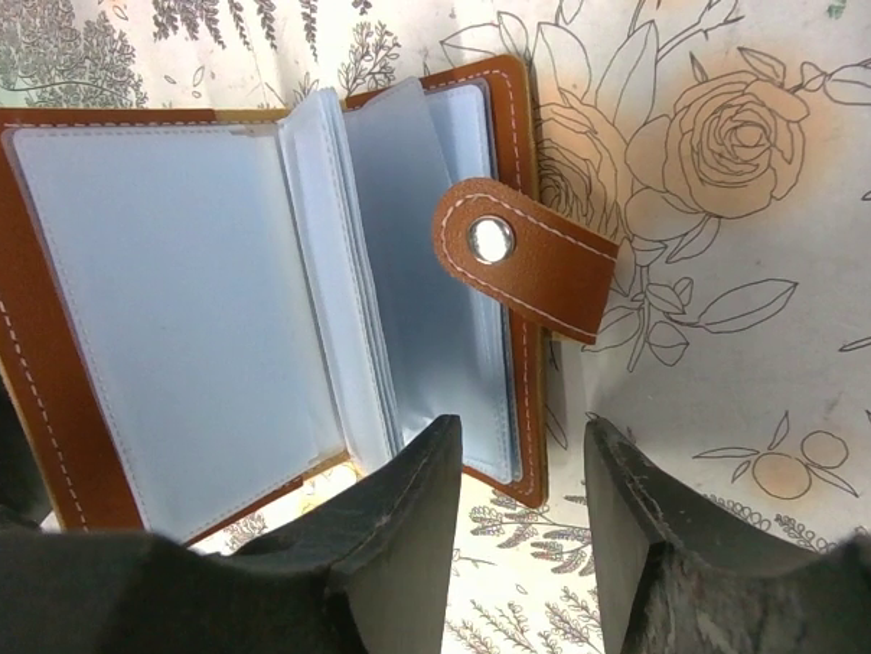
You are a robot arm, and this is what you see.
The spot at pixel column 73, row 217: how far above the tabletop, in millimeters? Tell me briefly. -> Its height is 70 millimeters.
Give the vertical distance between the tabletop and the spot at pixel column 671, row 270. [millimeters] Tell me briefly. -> Its height is 0 millimeters.
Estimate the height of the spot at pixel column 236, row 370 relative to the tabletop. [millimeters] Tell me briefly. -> Its height is 47 millimeters.
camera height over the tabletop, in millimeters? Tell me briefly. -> The camera is at 122 millimeters.
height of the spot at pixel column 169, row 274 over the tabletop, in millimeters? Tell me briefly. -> Its height is 56 millimeters.
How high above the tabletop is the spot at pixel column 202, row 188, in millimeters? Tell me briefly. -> Its height is 45 millimeters.
